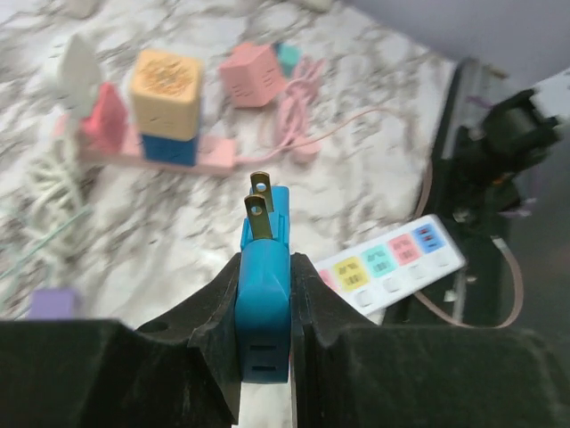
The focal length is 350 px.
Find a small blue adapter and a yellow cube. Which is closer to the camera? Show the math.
Small blue adapter: at (264, 285), depth ≈ 9.8 cm
Yellow cube: at (165, 89), depth ≈ 30.1 cm
Compare the depths: 9.8 < 30.1
Closer: small blue adapter
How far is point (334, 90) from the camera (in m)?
0.570
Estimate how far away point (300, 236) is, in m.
0.436
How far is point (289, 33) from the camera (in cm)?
60.6
